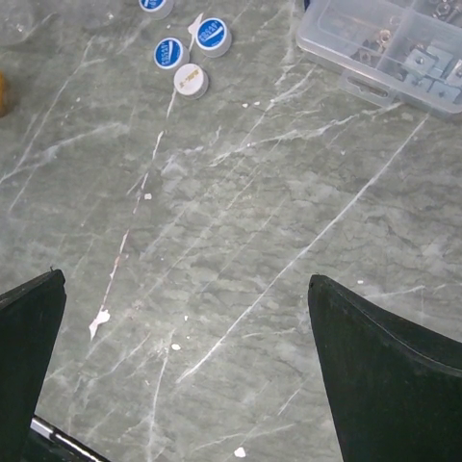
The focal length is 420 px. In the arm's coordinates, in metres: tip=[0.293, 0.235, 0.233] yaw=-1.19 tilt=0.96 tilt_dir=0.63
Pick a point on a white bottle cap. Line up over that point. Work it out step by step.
White bottle cap: at (191, 76)
Where the gripper would land: (282, 263)
Gap right in the picture ≈ -0.076 m
Gap up in the picture ≈ 0.167 m
Picture right, in the arm's axes = (cos(yaw), sin(yaw)) = (cos(-1.19), sin(-1.19)) = (0.372, -0.928)
Picture up, in the arm's axes = (-sin(yaw), cos(yaw)) = (0.928, 0.372)
Move = gap right * picture right + gap up * picture up = -0.076 * (0.372, -0.928) + 0.167 * (0.928, 0.372) = (0.127, 0.133) m
Goal = tip + move = (0.293, 0.235) + (0.127, 0.133) = (0.420, 0.368) m
Distance to move = sqrt(0.127^2 + 0.133^2) = 0.184 m
Lined up already (within 0.02 m)? 0.184 >= 0.02, so no
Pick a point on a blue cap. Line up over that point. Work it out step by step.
Blue cap: at (214, 28)
Where the gripper would land: (282, 263)
Gap right in the picture ≈ -0.053 m
Gap up in the picture ≈ 0.206 m
Picture right, in the arm's axes = (cos(yaw), sin(yaw)) = (cos(-1.19), sin(-1.19)) = (0.372, -0.928)
Picture up, in the arm's axes = (-sin(yaw), cos(yaw)) = (0.928, 0.372)
Move = gap right * picture right + gap up * picture up = -0.053 * (0.372, -0.928) + 0.206 * (0.928, 0.372) = (0.171, 0.126) m
Goal = tip + move = (0.293, 0.235) + (0.171, 0.126) = (0.464, 0.361) m
Distance to move = sqrt(0.171^2 + 0.126^2) = 0.212 m
Lined up already (within 0.02 m)? 0.212 >= 0.02, so no
